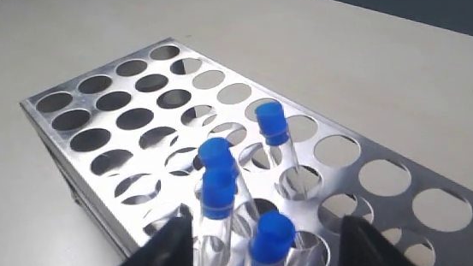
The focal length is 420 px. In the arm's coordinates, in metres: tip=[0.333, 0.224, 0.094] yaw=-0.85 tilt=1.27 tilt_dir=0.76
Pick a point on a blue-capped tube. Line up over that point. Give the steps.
Blue-capped tube: at (273, 239)
Going straight down, the gripper lands at: (268, 252)
Offset right in the picture ≈ 0.002 m
Offset up in the picture ≈ 0.002 m
Picture right, in the arm's axes = (cos(yaw), sin(yaw)) = (cos(-0.85), sin(-0.85)) = (0.660, -0.751)
Picture up, in the arm's axes = (-sin(yaw), cos(yaw)) = (0.751, 0.660)
Move = offset right × picture right + offset up × picture up = 0.002 × (0.660, -0.751) + 0.002 × (0.751, 0.660) = (0.003, 0.000) m
Goal = tip + move = (0.333, 0.224) + (0.003, 0.000) = (0.336, 0.224) m
Distance to move = √(0.003² + 0.000²) = 0.003 m
Lined up to begin with (within 0.02 m)? 0.003 < 0.02, so yes
